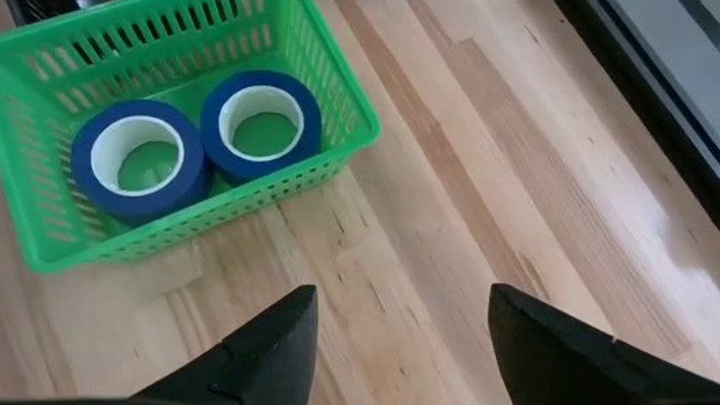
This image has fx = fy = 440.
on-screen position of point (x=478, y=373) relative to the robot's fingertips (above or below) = below
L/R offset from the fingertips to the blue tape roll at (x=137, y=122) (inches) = left 5
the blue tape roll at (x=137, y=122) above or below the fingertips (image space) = above
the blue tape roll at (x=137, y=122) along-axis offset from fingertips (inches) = 5
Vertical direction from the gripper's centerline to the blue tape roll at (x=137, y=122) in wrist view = up
